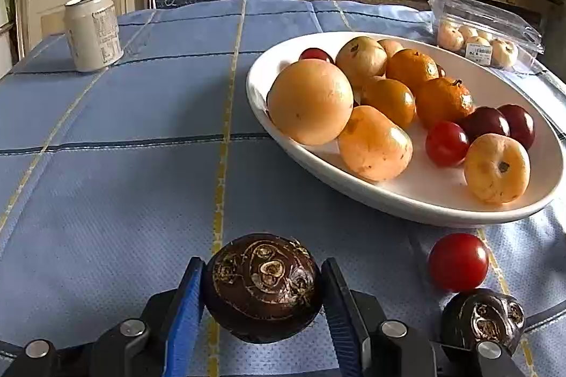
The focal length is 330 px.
Tell me how far into the scene the plate sits, measured from the camera. [millimeters]
=> Around 184 millimetres.
Let's figure out how wide the dark brown round fruit at pixel (261, 287) is. [millimeters]
=> That'd be about 40 millimetres.
Estimate how far from the lens the dark brown round fruit at pixel (261, 287) is. [millimeters]
=> Looks like 103 millimetres.
Can you tell how far the pale can is from the camera? [millimeters]
=> The pale can sits about 292 millimetres away.
camera to the dark brown chestnut at pixel (482, 314) distance pls
[millimeters]
=> Somewhere near 115 millimetres.
